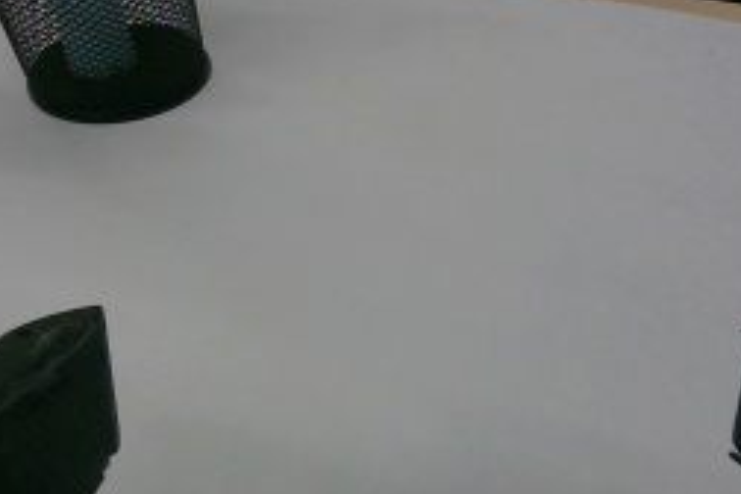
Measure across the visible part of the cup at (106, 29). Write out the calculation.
Real span ≈ 7.6 cm
Edge pixels: (4, 29), (198, 29)
Span in the image = 198 - 4 = 194 px
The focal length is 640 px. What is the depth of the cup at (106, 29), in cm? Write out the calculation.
Depth = focal length × real span / span in the image = 640 × 7.6 / 194 = 25.1 cm
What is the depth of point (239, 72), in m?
0.31
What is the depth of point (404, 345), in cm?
19.4
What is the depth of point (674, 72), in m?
0.31
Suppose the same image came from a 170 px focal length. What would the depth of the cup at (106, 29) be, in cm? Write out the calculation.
Depth = focal length × real span / span in the image = 170 × 7.6 / 194 = 6.7 cm
